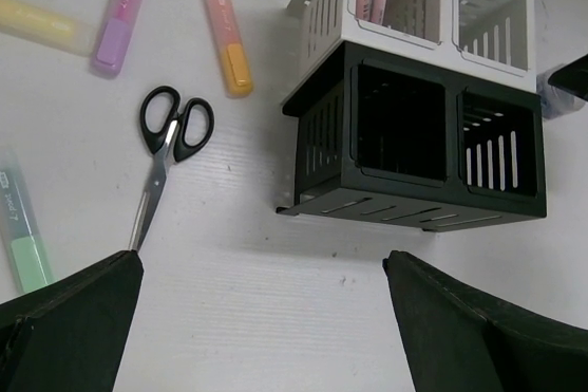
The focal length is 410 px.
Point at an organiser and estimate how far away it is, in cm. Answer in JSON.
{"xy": [451, 4], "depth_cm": 32.5}
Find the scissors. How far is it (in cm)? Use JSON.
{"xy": [169, 138], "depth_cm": 36.0}
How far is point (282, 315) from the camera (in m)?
0.378
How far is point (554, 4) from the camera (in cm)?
57.3
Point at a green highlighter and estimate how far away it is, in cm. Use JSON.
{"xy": [29, 261], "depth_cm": 30.2}
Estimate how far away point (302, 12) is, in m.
0.414
